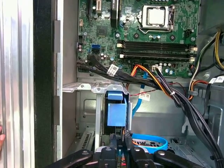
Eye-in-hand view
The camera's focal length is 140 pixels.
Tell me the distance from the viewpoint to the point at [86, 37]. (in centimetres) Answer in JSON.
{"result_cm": 28.5}
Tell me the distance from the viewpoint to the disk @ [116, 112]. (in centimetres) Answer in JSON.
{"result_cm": 15.7}
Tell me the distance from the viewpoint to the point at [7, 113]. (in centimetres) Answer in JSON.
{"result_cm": 31.9}
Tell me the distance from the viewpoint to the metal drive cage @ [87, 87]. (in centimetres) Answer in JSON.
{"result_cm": 15.3}
